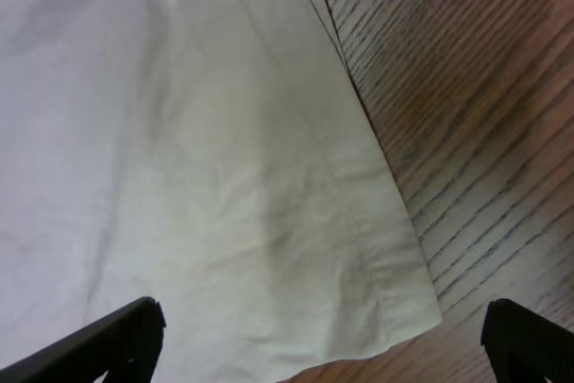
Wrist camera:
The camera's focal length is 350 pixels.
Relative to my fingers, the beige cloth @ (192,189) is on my left.
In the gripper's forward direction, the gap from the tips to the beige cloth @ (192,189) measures 3.6 inches.
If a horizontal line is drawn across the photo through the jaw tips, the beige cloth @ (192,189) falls above it.
